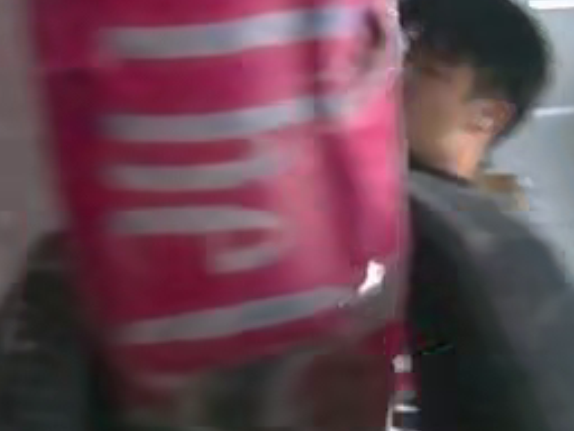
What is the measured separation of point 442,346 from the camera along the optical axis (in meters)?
0.071

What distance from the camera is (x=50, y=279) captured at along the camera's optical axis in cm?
7.1

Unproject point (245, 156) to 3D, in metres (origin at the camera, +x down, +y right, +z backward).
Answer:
(-0.004, -0.003, -0.063)

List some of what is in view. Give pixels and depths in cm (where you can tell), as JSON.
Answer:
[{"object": "pink book", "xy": [227, 84], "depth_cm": 6.0}, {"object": "person", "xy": [480, 52]}]

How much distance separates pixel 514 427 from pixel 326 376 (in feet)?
0.050

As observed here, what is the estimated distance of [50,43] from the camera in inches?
2.57

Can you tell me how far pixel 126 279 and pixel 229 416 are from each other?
0.014m

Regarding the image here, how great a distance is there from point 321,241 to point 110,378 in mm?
20

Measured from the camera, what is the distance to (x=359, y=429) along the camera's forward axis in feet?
0.254

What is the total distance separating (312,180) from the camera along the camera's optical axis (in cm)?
6.6

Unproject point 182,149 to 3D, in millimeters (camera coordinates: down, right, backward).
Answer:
(-5, -7, -62)

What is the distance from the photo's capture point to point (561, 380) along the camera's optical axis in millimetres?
64

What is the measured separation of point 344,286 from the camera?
68 mm

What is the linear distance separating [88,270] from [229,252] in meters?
0.011

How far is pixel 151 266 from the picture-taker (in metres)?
0.064
